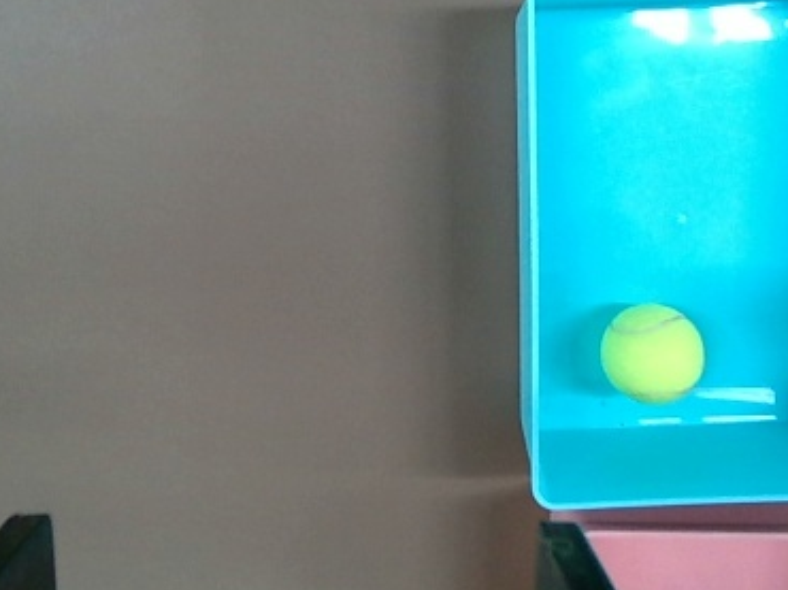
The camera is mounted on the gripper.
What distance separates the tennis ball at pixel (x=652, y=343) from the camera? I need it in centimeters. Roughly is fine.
53 cm
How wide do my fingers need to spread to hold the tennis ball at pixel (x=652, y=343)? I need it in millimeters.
64 mm
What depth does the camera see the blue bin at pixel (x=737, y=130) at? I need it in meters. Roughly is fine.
0.55 m
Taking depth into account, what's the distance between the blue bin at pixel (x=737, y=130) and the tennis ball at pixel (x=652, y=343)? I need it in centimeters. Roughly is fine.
16 cm
